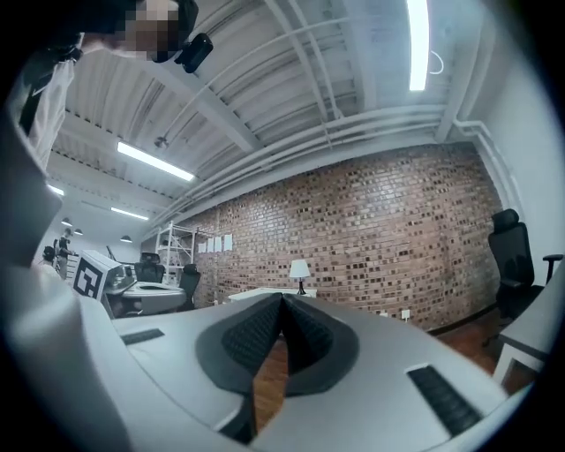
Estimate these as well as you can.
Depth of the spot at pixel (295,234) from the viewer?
Estimated at 1.687 meters.
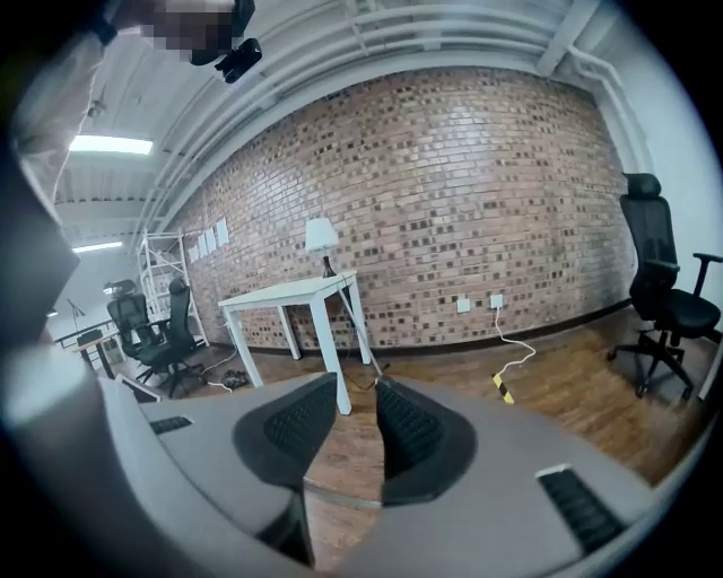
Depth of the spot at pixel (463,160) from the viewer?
Estimated at 0.875 meters.
